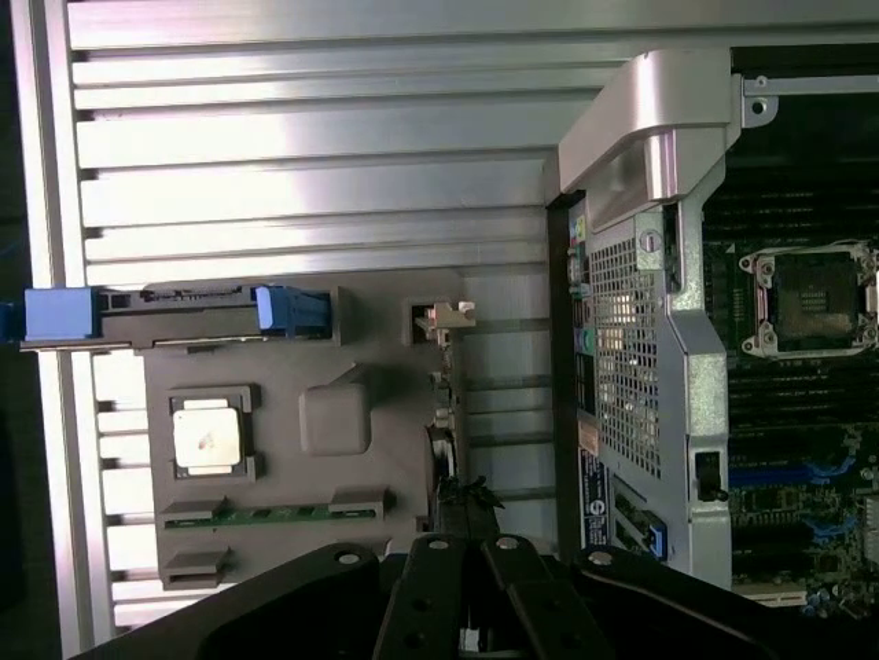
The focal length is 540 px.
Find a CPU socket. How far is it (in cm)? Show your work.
Pixel: (813, 292)
Edge pixels: (807, 248), (811, 357)
Apparent size = √((811 − 807)² + (357 − 248)²) = 109 px
Physical size ≈ 7.4 cm
Depth = focal length × physical size / apparent size = 540 × 7.4 / 109 = 36.7 cm
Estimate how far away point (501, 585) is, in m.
0.093
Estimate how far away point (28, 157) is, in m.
0.367
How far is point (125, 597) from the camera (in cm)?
37.6
